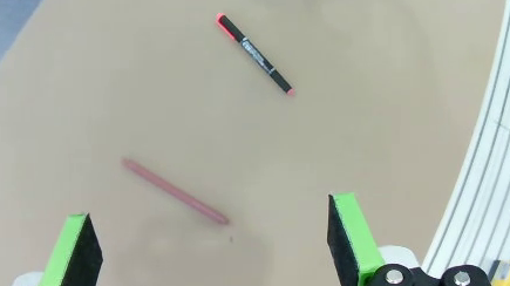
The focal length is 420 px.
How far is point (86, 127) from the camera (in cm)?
51.1
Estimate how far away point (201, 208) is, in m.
0.47
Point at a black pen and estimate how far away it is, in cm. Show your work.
Pixel: (223, 22)
Edge pixels: (217, 15), (293, 92)
Size in the image = sqrt((293 - 217)**2 + (92 - 15)**2) = 108 px
True size ~ 13.6 cm
Distance = focal length * true size / size in the image = 420 * 13.6 / 108 = 52.9 cm
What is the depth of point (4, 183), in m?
0.50
